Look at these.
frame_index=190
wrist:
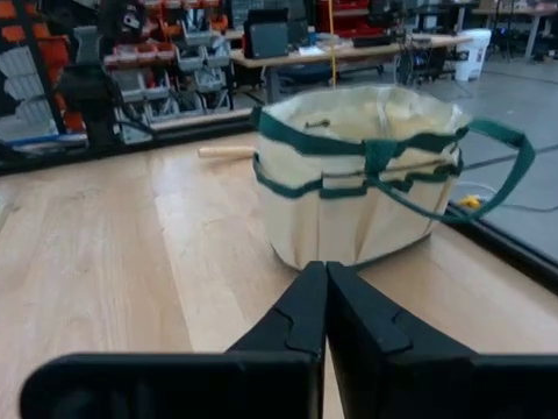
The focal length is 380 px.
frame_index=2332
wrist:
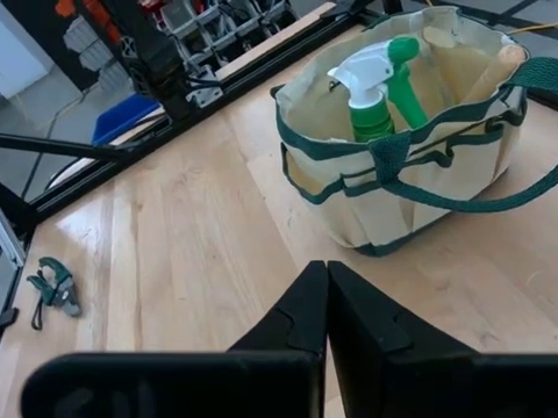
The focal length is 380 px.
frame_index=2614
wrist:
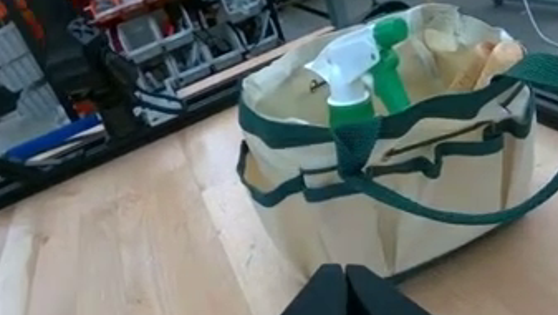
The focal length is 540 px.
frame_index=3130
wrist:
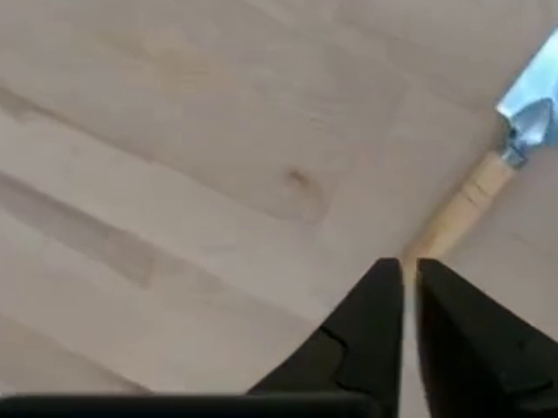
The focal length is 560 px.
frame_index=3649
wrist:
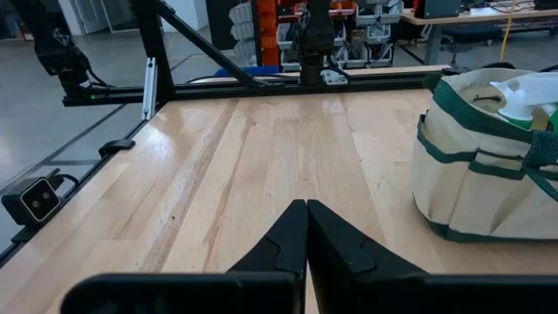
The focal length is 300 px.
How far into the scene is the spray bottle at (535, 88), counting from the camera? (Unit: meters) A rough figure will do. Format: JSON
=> {"result_m": 0.3}
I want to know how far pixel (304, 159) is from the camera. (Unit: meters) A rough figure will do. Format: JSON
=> {"result_m": 0.5}
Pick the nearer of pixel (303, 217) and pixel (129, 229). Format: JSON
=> {"result": "pixel (303, 217)"}
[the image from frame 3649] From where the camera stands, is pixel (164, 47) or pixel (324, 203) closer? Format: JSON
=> {"result": "pixel (324, 203)"}
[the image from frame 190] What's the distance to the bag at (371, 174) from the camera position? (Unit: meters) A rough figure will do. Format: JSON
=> {"result_m": 0.3}
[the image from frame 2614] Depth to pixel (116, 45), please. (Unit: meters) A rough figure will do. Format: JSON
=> {"result_m": 2.3}
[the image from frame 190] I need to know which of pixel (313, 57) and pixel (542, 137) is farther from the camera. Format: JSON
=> {"result": "pixel (542, 137)"}
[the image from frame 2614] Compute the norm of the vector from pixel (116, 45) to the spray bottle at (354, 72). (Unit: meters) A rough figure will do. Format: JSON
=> {"result_m": 2.2}
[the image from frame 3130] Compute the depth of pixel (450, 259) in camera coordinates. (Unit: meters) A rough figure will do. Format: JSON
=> {"result_m": 0.3}
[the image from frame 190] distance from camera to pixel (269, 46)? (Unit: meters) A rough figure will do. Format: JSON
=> {"result_m": 2.3}
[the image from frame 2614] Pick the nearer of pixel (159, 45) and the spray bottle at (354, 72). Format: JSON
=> {"result": "spray bottle at (354, 72)"}
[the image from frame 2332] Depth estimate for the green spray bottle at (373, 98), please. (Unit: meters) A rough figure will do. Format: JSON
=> {"result_m": 0.3}
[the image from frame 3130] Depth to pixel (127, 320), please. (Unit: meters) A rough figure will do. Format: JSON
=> {"result_m": 0.4}
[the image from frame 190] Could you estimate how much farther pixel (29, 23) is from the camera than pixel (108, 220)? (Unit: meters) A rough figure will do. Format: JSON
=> {"result_m": 1.7}
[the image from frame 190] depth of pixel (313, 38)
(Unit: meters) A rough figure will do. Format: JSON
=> {"result_m": 2.9}
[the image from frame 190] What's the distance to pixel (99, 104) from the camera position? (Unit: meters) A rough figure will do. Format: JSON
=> {"result_m": 0.6}
